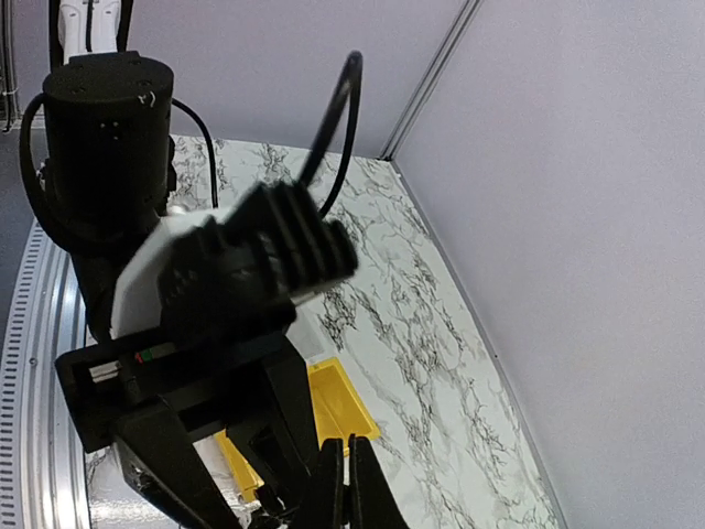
What distance separates the spot at pixel (314, 457) from the camera? Roughly is fine. Answer: 5 inches
Is the spot at pixel (640, 355) at a shallower depth than the spot at pixel (572, 423)? Return a boolean. Answer: true
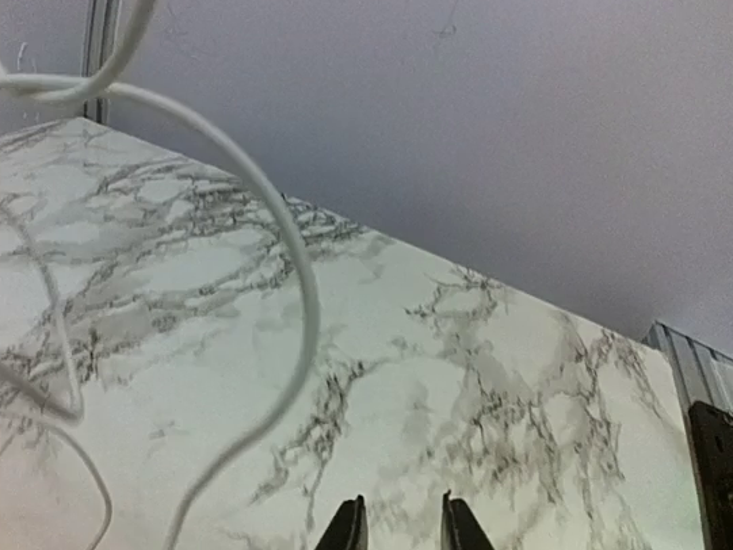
What distance separates the spot at pixel (652, 466) from the camera? Roughly is fine. Answer: 8 inches
Is the spot at pixel (390, 298) at a shallower depth than the spot at pixel (684, 298)? Return a boolean. Answer: true
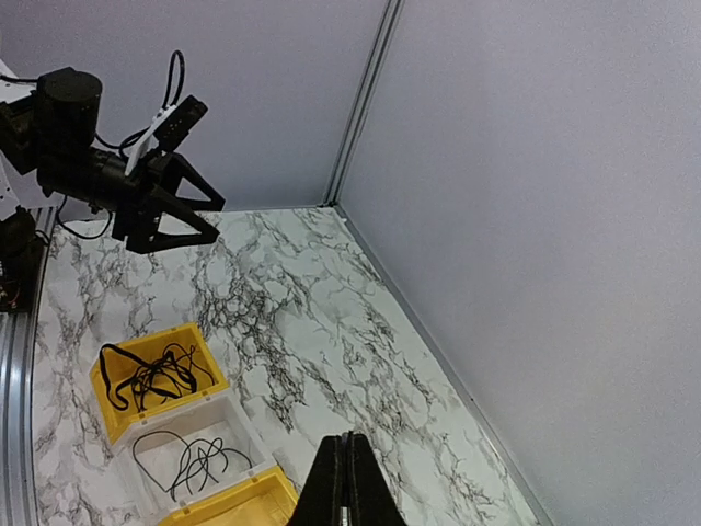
What distance separates the spot at pixel (190, 296) from the camera? Roughly is fine. Answer: 26 inches
Is the spot at pixel (560, 356) at a shallower depth than the spot at pixel (431, 60)? Return a boolean. Answer: true
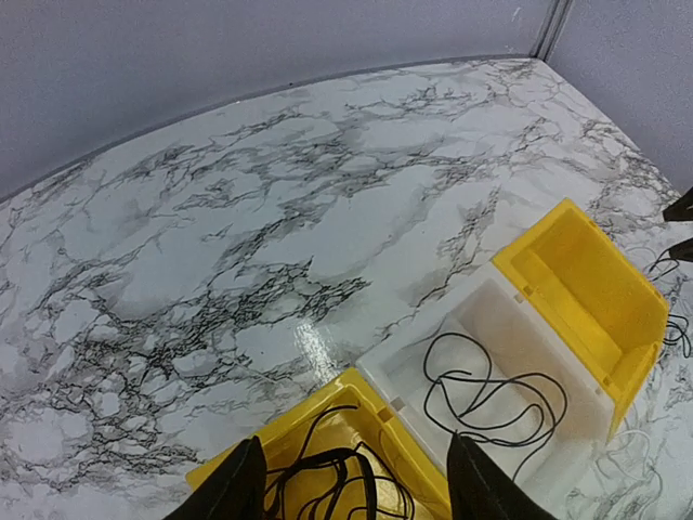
What distance separates the spot at pixel (447, 83) from the camera? Roughly is fine. Answer: 20 inches
Is the spot at pixel (431, 373) at a shallower depth than the spot at pixel (554, 66)? Return a boolean. Answer: true
